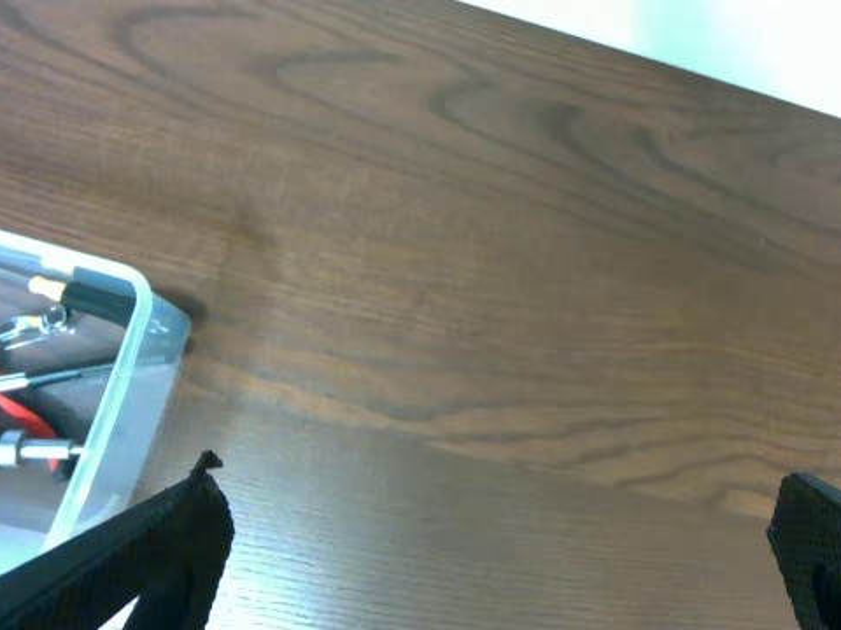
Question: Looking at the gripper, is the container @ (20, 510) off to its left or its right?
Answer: My answer: left.

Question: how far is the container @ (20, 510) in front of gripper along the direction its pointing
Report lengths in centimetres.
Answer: 20.2 centimetres more.

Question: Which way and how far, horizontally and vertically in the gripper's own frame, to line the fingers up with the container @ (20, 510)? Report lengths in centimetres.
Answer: It's 30.7 centimetres left and 19.5 centimetres down in the gripper's frame.

